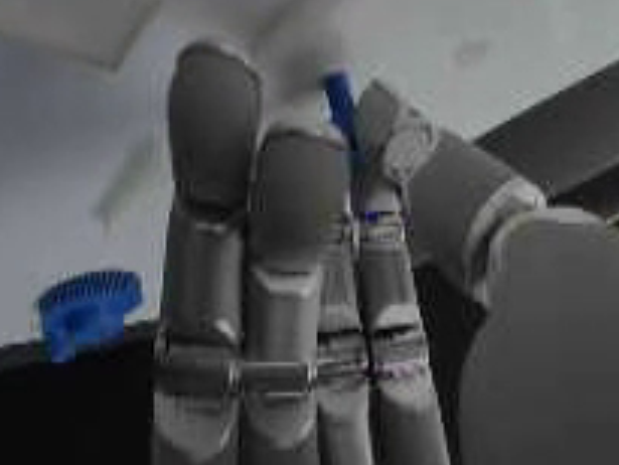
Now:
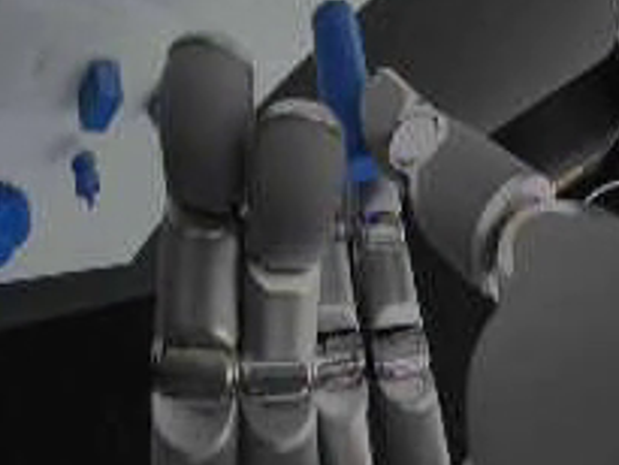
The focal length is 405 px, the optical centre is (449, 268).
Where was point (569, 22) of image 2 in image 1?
out of view
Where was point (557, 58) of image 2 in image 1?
out of view
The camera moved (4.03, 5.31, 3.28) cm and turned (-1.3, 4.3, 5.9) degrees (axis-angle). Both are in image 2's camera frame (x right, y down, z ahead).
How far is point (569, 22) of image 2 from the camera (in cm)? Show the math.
In image 1: out of view, so can't triangulate
Estimated depth ~ 38.8 cm
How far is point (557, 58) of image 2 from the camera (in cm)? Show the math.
In image 1: out of view, so can't triangulate
Estimated depth ~ 47.1 cm
